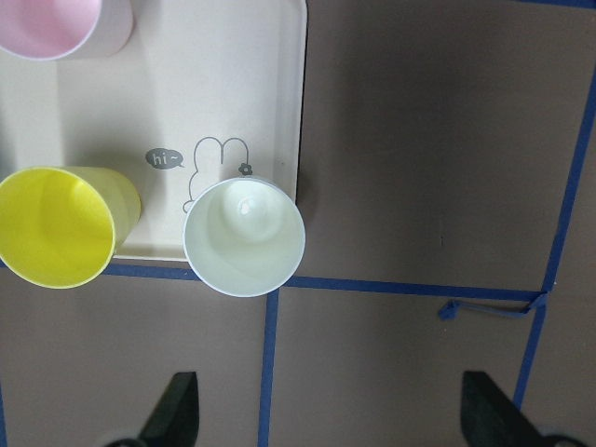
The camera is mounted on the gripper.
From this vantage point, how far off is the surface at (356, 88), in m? 0.330 metres
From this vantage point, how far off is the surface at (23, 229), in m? 0.283 metres
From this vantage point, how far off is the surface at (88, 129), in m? 0.328 metres
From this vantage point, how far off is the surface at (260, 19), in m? 0.313 metres
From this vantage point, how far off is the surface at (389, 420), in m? 0.410 metres
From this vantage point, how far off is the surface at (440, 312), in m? 0.382 metres
